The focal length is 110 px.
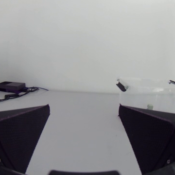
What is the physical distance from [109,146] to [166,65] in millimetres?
820

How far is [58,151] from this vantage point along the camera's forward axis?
0.885 ft

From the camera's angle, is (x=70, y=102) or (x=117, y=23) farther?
(x=117, y=23)

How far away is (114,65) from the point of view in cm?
75.9

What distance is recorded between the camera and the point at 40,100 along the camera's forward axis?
2.026 feet

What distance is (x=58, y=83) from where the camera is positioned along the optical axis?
2.663 ft

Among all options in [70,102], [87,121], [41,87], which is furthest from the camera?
[41,87]

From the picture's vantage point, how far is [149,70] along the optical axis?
757mm

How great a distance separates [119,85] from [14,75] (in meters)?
0.867

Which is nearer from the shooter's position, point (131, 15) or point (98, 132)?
point (98, 132)

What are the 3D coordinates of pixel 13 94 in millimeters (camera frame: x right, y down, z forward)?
(-493, 59, 616)

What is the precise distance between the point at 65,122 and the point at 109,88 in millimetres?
473

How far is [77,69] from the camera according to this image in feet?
2.551

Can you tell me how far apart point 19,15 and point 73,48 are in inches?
23.65

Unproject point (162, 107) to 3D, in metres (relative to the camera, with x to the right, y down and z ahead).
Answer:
(0.268, 0.075, 0.324)

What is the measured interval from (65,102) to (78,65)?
0.960 ft

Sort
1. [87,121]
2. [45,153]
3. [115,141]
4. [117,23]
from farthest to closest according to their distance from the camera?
[117,23], [87,121], [115,141], [45,153]

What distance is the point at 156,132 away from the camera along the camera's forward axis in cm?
5.4

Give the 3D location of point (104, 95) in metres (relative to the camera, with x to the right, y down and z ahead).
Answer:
(0.117, 0.057, 0.765)

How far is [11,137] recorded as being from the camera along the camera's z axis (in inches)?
1.98

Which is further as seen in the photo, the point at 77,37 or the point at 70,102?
the point at 77,37

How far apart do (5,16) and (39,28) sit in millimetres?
457

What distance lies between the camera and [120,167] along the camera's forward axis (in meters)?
0.216
